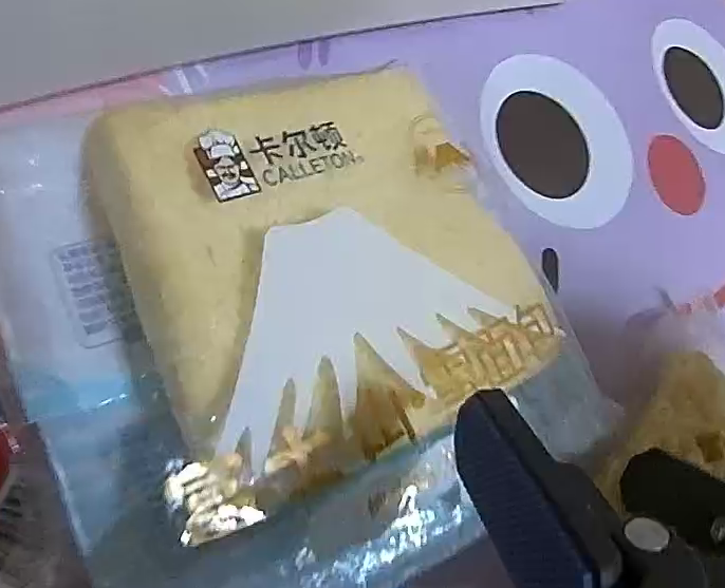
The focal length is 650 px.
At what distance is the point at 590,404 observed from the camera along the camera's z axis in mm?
180

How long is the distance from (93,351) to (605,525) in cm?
10.5

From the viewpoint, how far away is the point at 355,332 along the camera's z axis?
0.136 metres

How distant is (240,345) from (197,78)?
0.326 ft

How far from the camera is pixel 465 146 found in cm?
20.8

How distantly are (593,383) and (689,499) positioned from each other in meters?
0.049

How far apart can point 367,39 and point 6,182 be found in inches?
5.07

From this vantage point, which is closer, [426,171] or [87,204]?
[87,204]

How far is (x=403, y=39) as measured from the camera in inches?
8.25

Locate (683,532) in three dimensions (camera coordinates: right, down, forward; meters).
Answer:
(0.087, 0.063, 0.148)

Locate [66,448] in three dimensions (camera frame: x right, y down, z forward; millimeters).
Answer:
(-57, 32, 117)

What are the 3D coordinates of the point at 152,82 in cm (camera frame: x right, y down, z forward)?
(-6.1, -6.3, 17.9)

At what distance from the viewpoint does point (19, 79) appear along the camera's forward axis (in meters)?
0.149

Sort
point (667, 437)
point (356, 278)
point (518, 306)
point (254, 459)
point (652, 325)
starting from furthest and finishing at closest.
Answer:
point (652, 325) → point (667, 437) → point (518, 306) → point (356, 278) → point (254, 459)

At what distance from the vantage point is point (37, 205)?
0.129 metres

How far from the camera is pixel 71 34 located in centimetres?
13.8

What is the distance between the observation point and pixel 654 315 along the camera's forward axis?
0.717ft

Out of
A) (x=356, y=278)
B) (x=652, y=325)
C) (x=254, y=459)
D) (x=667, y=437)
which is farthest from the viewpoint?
(x=652, y=325)

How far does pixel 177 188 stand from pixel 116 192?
0.043ft

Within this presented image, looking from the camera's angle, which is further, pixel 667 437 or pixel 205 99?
pixel 667 437

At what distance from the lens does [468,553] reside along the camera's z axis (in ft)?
0.595

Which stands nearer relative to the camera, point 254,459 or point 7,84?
point 254,459

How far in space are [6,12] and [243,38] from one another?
7.5 centimetres
